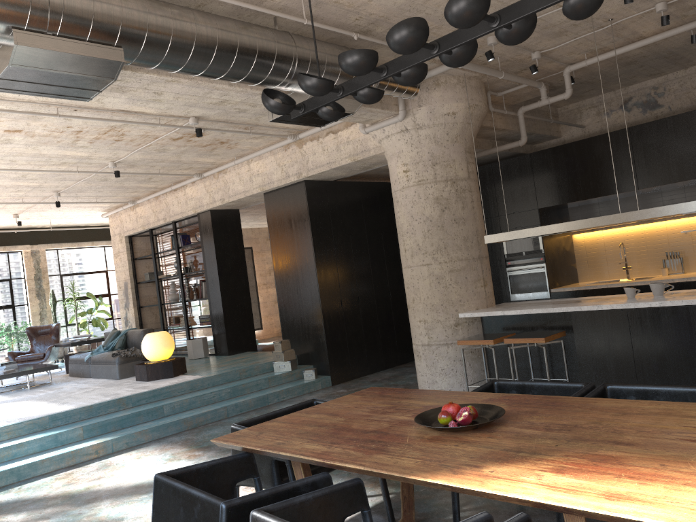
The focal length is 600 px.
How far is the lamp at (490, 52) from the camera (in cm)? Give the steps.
Endpoints: (493, 32), (489, 62)
Actual size ≈ 30.5 cm
Size in pixels = √((493 - 489)² + (62 - 32)²) = 30 px
Distance = focal length × actual size / size in pixels = 600 × 30.5 / 30 = 610.0 cm
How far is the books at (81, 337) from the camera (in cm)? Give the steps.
Endpoints: (67, 339), (91, 335)
Actual size ≈ 43.5 cm
Size in pixels = √((91 - 67)² + (339 - 335)²) = 24 px
Distance = focal length × actual size / size in pixels = 600 × 43.5 / 24 = 1087.5 cm
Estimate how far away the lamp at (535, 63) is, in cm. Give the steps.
Endpoints: (536, 50), (533, 75)
Actual size ≈ 28.2 cm
Size in pixels = √((536 - 533)² + (75 - 50)²) = 25 px
Distance = focal length × actual size / size in pixels = 600 × 28.2 / 25 = 676.8 cm
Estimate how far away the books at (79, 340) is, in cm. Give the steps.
Endpoints: (67, 341), (88, 339)
Actual size ≈ 38.5 cm
Size in pixels = √((88 - 67)² + (341 - 339)²) = 21 px
Distance = focal length × actual size / size in pixels = 600 × 38.5 / 21 = 1100.0 cm
